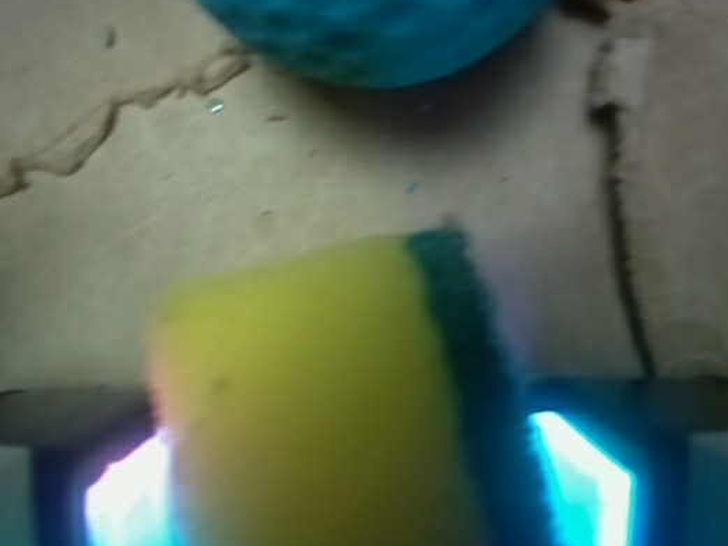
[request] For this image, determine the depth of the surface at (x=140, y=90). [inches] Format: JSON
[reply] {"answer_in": 2.3}
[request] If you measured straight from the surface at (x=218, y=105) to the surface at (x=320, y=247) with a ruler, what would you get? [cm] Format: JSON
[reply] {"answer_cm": 2.3}
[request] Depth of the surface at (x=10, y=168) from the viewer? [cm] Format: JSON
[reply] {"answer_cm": 5.9}
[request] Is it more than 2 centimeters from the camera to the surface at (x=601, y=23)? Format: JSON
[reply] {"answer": true}
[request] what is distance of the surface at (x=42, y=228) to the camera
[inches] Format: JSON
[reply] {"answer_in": 2.3}
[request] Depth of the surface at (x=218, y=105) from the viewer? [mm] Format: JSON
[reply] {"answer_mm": 59}
